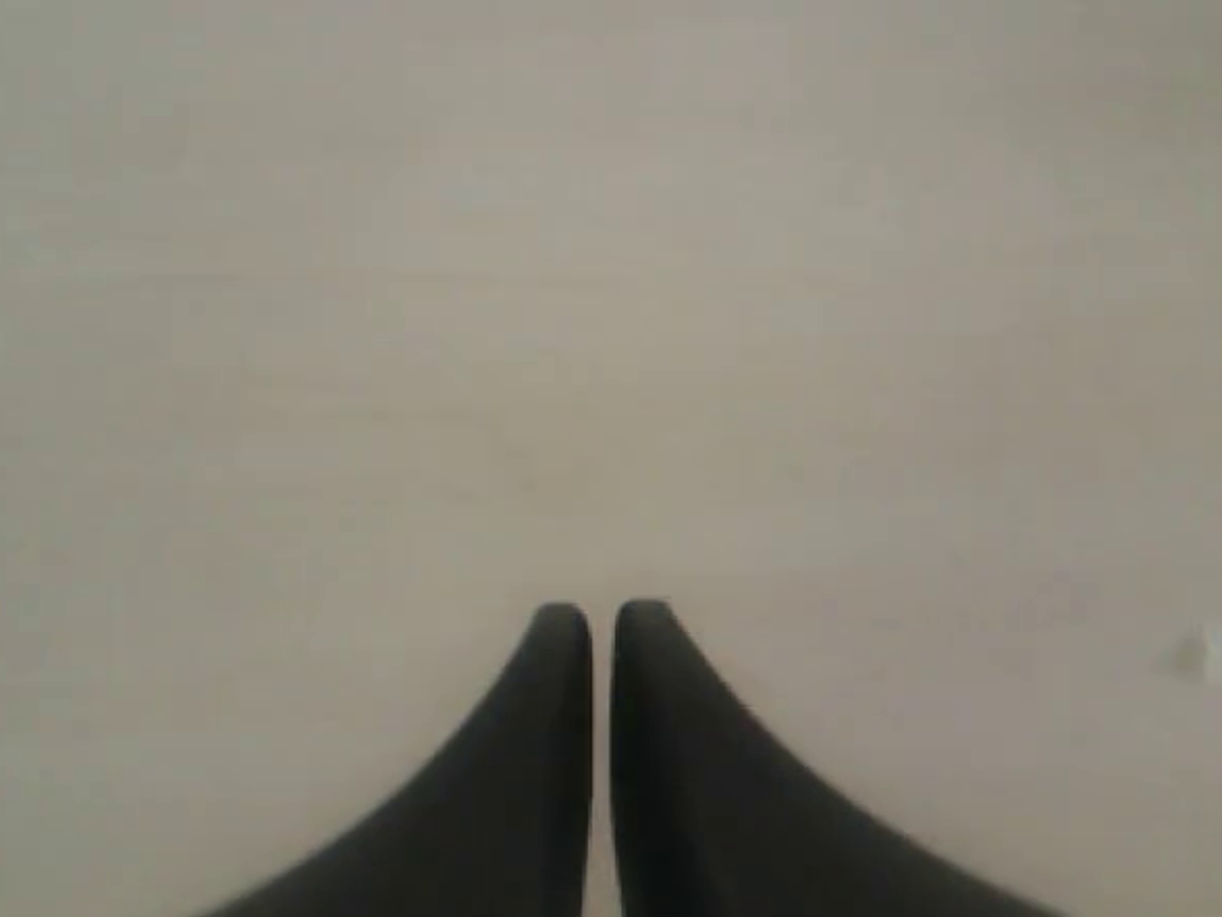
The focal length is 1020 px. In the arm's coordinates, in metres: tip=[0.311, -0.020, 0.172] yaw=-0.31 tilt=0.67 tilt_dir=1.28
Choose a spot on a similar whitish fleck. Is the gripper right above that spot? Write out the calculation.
Similar whitish fleck: at (1216, 651)
Spot straight below the gripper: (612, 758)
Offset right in the image ~ 0.176 m
Offset up in the image ~ 0.031 m
Image right, in the arm's axes = (cos(yaw), sin(yaw)) = (cos(-0.31), sin(-0.31)) = (0.952, -0.305)
Image up, in the arm's axes = (-sin(yaw), cos(yaw)) = (0.305, 0.952)
Move = offset right * image right + offset up * image up = 0.176 * (0.952, -0.305) + 0.031 * (0.305, 0.952) = (0.177, -0.024) m
Goal = tip + move = (0.311, -0.020) + (0.177, -0.024) = (0.488, -0.044) m
Length of the move = sqrt(0.177**2 + (-0.024)**2) = 0.179 m
Lined up (within 0.02 m)? 0.179 >= 0.02, so no
